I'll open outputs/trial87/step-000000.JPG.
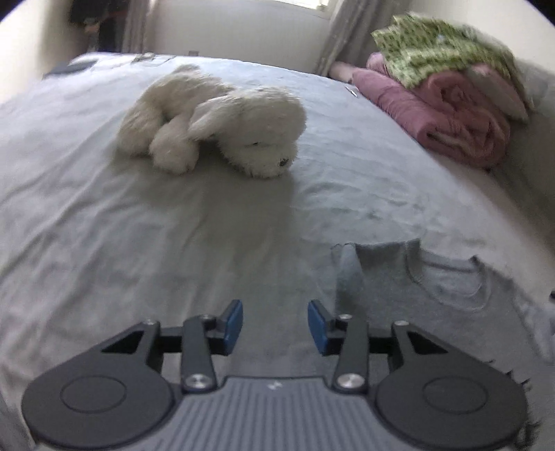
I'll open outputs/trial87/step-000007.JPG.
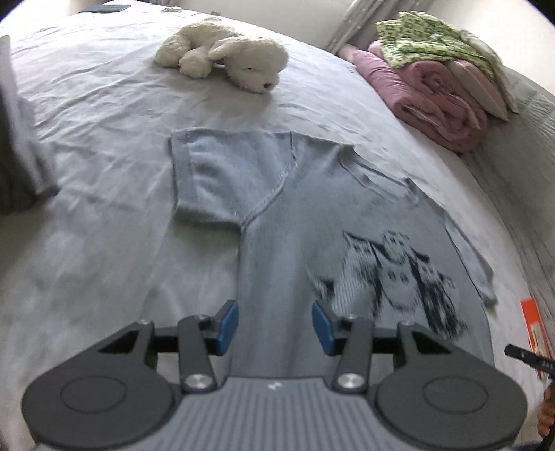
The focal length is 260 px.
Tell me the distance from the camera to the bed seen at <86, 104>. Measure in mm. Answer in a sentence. It's about 263 millimeters away.
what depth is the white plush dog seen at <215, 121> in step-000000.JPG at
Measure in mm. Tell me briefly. 274 millimeters, roughly.
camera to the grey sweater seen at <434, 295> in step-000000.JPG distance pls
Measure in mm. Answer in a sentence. That's 263 millimeters.
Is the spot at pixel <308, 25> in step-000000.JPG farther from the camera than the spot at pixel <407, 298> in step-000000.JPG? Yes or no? yes
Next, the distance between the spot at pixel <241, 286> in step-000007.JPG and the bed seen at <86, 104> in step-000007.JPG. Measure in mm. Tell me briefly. roughly 348 millimeters
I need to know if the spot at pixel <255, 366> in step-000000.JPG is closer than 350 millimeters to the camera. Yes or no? yes
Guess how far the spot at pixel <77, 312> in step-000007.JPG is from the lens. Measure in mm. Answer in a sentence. I'd say 150 millimeters.
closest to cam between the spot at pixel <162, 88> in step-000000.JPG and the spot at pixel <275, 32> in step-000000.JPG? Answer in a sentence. The spot at pixel <162, 88> in step-000000.JPG is nearer the lens.
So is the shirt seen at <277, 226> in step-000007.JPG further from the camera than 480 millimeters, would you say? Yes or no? no
